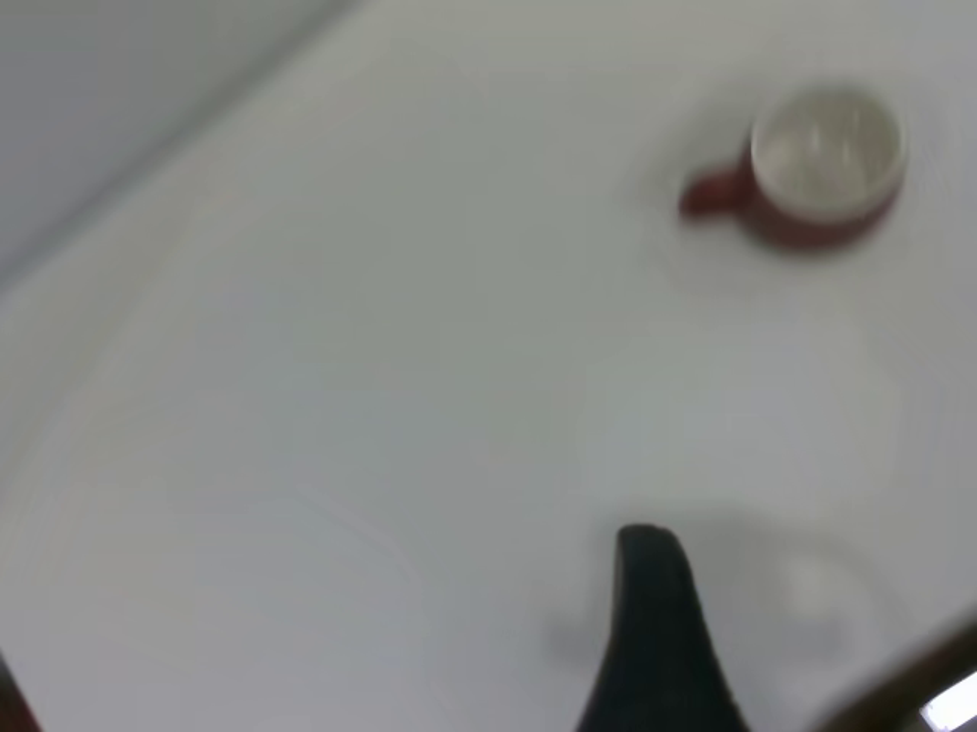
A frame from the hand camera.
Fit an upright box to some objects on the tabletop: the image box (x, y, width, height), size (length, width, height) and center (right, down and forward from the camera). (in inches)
- red mug: [679, 84, 229, 163], [4.3, 3.1, 3.5], [7.0, -4.5, 21.6] in

